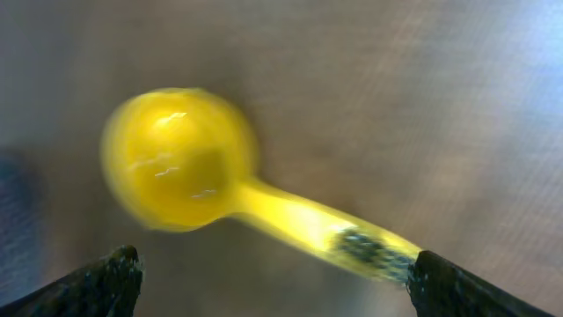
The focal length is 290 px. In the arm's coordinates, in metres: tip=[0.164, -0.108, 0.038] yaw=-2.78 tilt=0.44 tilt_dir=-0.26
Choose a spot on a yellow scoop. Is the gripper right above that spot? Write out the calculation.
Yellow scoop: pixel (179, 148)
Spot straight below the gripper: (313, 214)
Error right in the image ≈ -0.069 m
Error up in the image ≈ 0.029 m
Image right, in the arm's axes = (cos(yaw), sin(yaw)) = (cos(-2.78), sin(-2.78)) = (-0.935, -0.354)
Image up, in the arm's axes = (-sin(yaw), cos(yaw)) = (0.354, -0.935)
Move = error right × image right + error up × image up = -0.069 × (-0.935, -0.354) + 0.029 × (0.354, -0.935) = (0.075, -0.003) m
Target = tip + move = (0.164, -0.108) + (0.075, -0.003) = (0.239, -0.111) m
Distance to move = √(0.075² + (-0.003)²) = 0.075 m
Lined up (within 0.02 m)? 0.075 ≥ 0.02, so no
